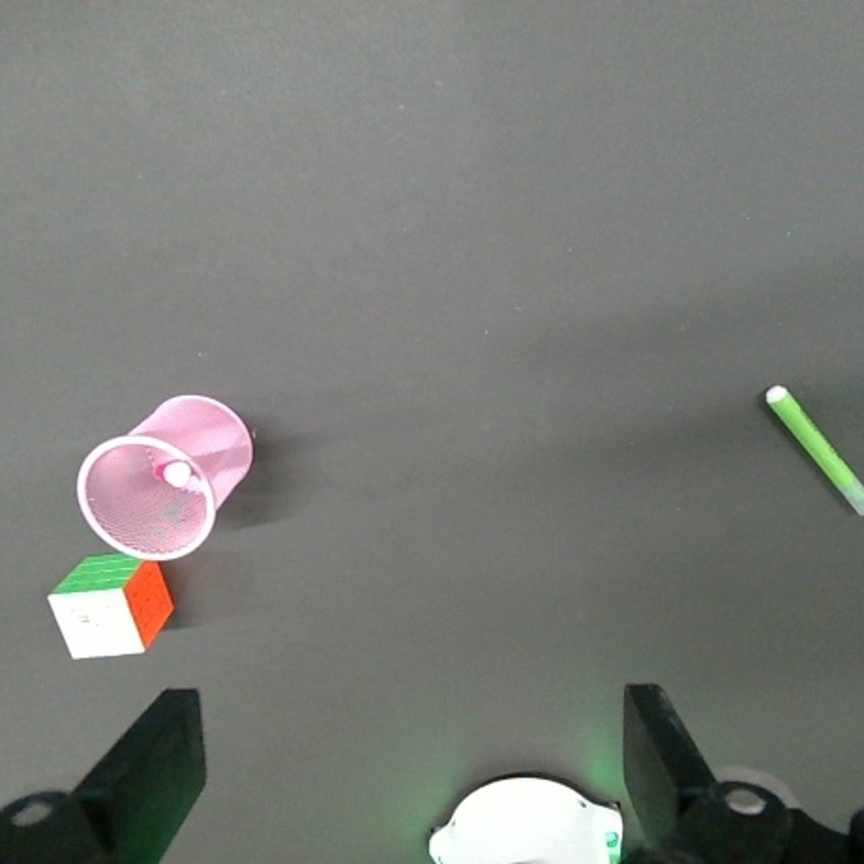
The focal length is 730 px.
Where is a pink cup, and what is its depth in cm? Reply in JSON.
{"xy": [152, 486], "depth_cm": 53.1}
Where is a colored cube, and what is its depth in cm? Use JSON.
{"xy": [111, 608], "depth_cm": 55.2}
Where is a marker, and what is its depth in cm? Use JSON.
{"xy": [786, 407], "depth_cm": 51.7}
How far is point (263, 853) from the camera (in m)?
0.73
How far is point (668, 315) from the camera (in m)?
0.51
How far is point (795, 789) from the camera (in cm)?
66.9
